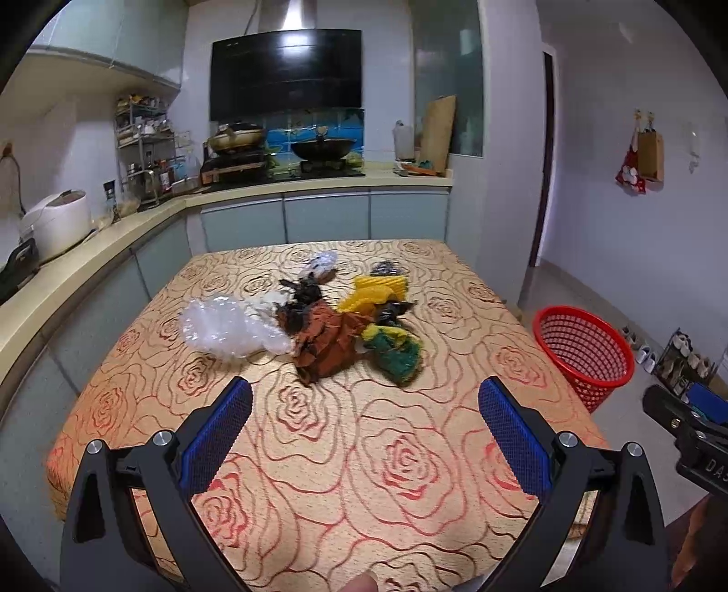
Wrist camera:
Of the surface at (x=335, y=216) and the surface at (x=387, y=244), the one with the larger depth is the surface at (x=335, y=216).
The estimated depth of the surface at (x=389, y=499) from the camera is 18.2 cm.
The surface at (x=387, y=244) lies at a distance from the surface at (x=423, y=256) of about 10.4 cm.
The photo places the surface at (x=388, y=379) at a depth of 30.2 cm.
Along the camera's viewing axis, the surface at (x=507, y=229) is 104.5 cm out.
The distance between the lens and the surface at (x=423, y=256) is 60.7 cm.
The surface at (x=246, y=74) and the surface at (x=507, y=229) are 153.5 cm apart.
